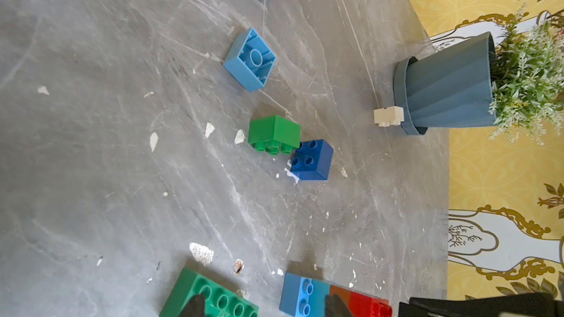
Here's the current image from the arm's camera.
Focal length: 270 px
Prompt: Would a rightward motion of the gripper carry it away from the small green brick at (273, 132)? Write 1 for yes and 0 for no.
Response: 0

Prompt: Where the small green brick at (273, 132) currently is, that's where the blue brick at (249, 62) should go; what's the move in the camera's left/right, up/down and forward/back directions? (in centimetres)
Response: right by 1.9 centimeters, down by 5.2 centimeters, back by 0.1 centimeters

